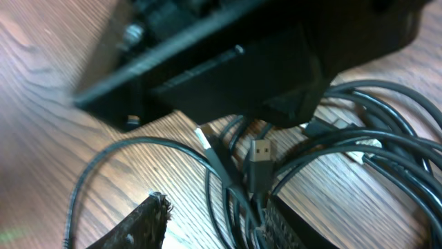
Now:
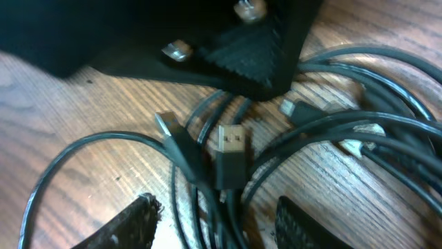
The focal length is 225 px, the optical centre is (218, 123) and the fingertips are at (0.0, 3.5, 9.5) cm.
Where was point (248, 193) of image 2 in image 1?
[273, 190]
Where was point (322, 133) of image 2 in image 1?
[333, 145]
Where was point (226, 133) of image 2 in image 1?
[257, 146]
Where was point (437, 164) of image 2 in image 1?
[419, 169]
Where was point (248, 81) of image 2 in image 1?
[278, 111]
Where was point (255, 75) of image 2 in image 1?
[284, 108]
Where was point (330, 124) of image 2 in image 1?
[339, 138]
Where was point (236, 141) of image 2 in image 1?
[265, 152]
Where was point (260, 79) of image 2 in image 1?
[287, 112]
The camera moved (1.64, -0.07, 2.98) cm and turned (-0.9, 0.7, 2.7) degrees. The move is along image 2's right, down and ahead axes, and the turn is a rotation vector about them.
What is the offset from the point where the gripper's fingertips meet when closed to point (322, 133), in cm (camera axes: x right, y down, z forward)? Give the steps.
In image 1: (333, 145)
Lens distortion: small
Without the rotation = (333, 145) rotated by (0.9, -0.7, -2.7) degrees = (330, 136)
Shift in x = 330 - 322 = 8 px, too small to triangulate
Depth ≈ 10.4 cm
Right of the camera = (x - centre x) × depth / focal length = (322 - 218) × 10.4 / 225 = 4.8 cm
Down from the camera = (y - centre y) × depth / focal length = (133 - 123) × 10.4 / 225 = 0.5 cm
Offset = (right, down, depth) - fingertips = (4.8, 0.5, 10.4) - (0.0, 3.5, 9.5) = (4.8, -3.0, 0.9) cm
Between the fingers? no
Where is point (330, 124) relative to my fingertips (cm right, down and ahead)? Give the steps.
In image 1: (339, 138)
Lens distortion: small
Without the rotation = (339, 138) rotated by (0.9, -0.7, -2.7) degrees = (336, 129)
Shift in x = 336 - 330 = 6 px, too small to triangulate
Depth ≈ 10.2 cm
Right of the camera = (x - centre x) × depth / focal length = (330 - 218) × 10.2 / 225 = 5.1 cm
Down from the camera = (y - centre y) × depth / focal length = (124 - 123) × 10.2 / 225 = 0.0 cm
Offset = (right, down, depth) - fingertips = (5.1, 0.0, 10.2) - (0.0, 3.5, 9.5) = (5.1, -3.5, 0.7) cm
Between the fingers? no
